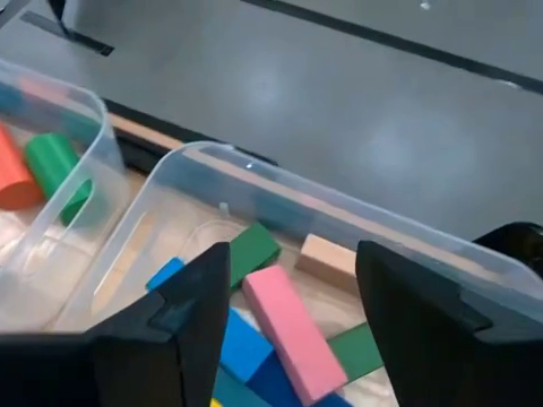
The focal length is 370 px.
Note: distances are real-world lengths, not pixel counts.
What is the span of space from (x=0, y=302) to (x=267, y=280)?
13.6 centimetres

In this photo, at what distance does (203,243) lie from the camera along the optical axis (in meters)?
0.25

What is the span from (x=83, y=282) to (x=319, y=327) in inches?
6.08

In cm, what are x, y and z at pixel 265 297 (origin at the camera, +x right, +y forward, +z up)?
(-0.4, 20.7, -5.3)

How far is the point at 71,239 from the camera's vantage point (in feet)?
0.72

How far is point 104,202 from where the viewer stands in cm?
23.7

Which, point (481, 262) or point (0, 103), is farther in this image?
point (0, 103)

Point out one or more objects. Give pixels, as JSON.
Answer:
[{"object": "clear bin", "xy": [371, 231]}]

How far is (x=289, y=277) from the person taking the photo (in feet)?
0.77

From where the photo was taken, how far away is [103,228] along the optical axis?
0.817 ft

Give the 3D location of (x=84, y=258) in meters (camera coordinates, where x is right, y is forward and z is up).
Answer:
(-0.125, 0.239, -0.036)

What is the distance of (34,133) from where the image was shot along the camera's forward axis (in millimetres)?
264

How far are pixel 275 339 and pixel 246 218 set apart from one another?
0.09 m

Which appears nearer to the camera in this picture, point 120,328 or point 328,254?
point 120,328

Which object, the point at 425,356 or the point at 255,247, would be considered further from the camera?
the point at 255,247

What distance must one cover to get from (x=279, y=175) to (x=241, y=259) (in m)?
0.06

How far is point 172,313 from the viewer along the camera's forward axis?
2.54 inches

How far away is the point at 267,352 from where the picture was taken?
19.3cm
